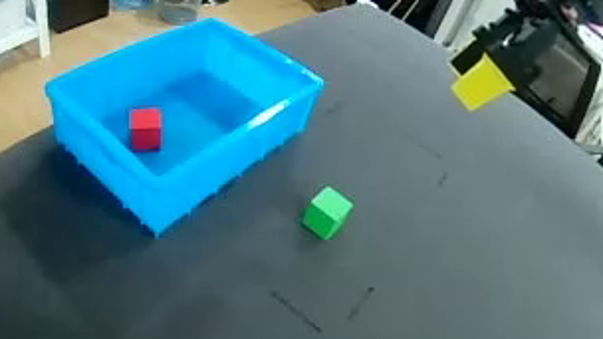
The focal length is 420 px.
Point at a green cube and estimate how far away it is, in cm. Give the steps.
Pixel: (326, 213)
Edges: (308, 231), (344, 196)
Span in pixels = √((344 − 308)² + (231 − 196)²) = 50 px
Real span ≈ 4.4 cm
Distance = focal length × real span ÷ span in pixels = 420 × 4.4 ÷ 50 = 37.0 cm
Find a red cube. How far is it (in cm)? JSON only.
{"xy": [145, 127], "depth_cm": 36.5}
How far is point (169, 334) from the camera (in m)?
0.290
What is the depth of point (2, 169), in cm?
33.9
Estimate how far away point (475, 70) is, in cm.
22.2
